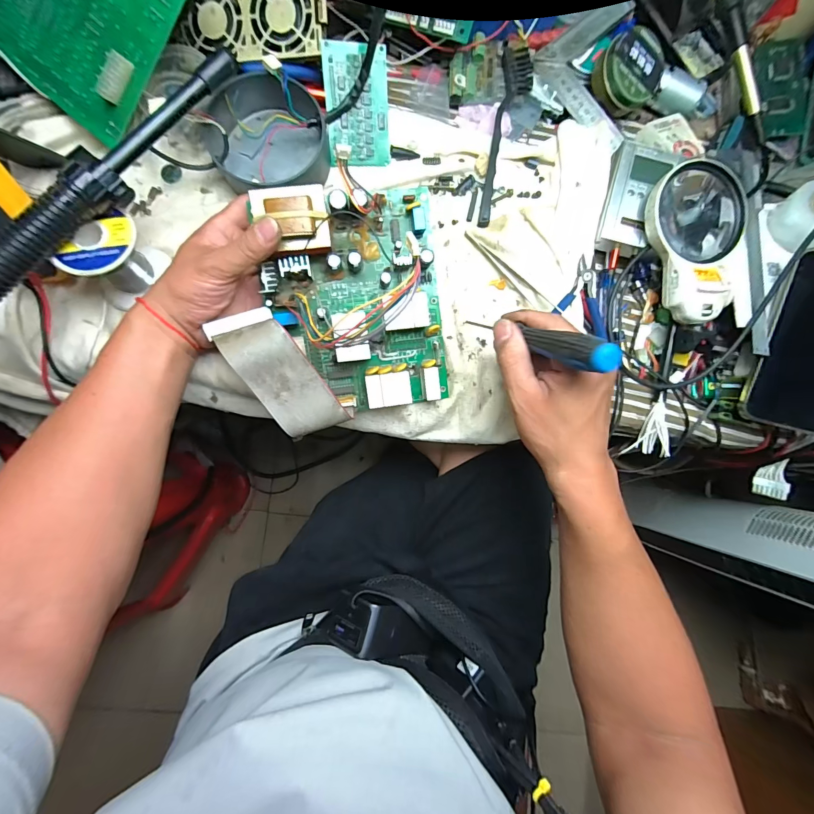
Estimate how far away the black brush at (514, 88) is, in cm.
37.9
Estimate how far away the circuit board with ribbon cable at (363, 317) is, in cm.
32.6
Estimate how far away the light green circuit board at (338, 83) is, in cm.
36.2
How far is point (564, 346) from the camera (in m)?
0.281
